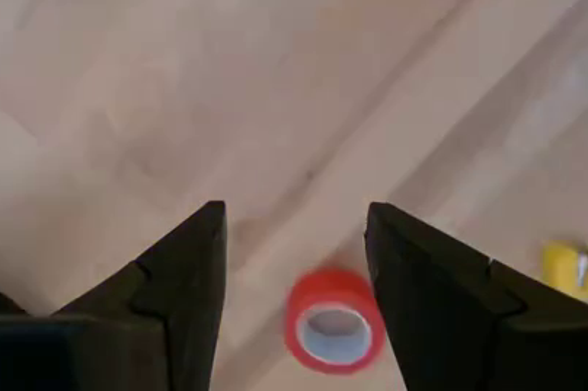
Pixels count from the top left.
Depth-wise, along the approach, the red tape roll lies in front of the fingers by 15 centimeters.
The arm's lateral step to align the jaws with the red tape roll is 4 centimeters right.
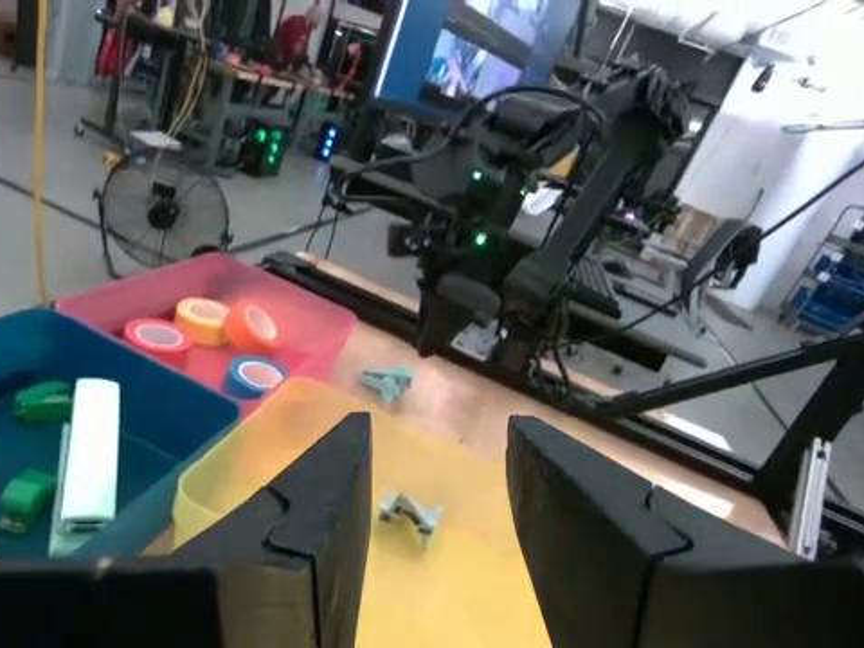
Depth-wise, along the approach, the blue roll lies in front of the fingers by 39 centimeters.
The arm's lateral step to align the jaws with the blue roll is 13 centimeters left.
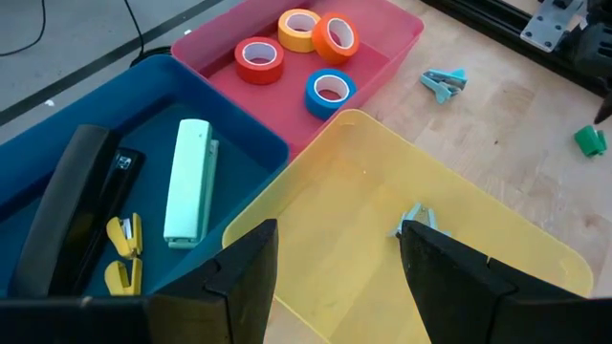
Depth-wise, along the approach, the dark stapler located at (64, 244) lies in front of the fingers by 11 centimeters.
The arm's lateral step to align the jaws with the dark stapler located at (64, 244) is 20 centimeters left.
